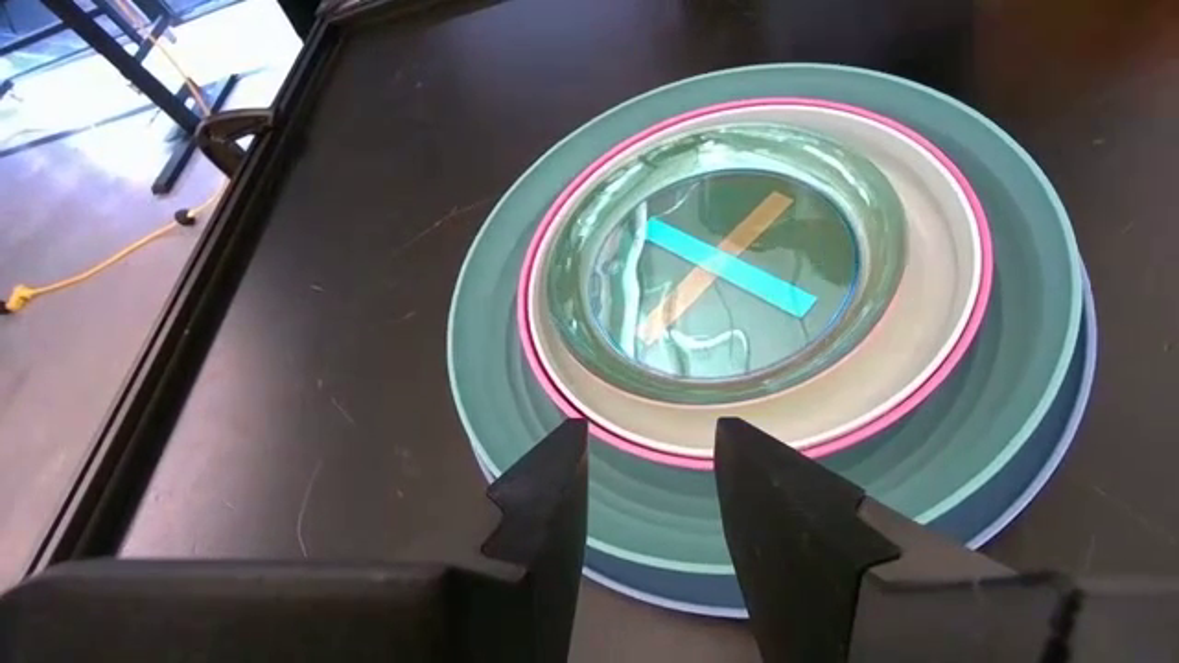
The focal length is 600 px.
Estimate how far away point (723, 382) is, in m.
0.23
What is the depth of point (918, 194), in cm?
24.5
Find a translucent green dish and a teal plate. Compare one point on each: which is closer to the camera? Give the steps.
Translucent green dish: at (796, 279), depth ≈ 25.2 cm
Teal plate: at (934, 459), depth ≈ 19.0 cm
Depths: 19.0 < 25.2
Answer: teal plate
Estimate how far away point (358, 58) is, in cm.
54.6
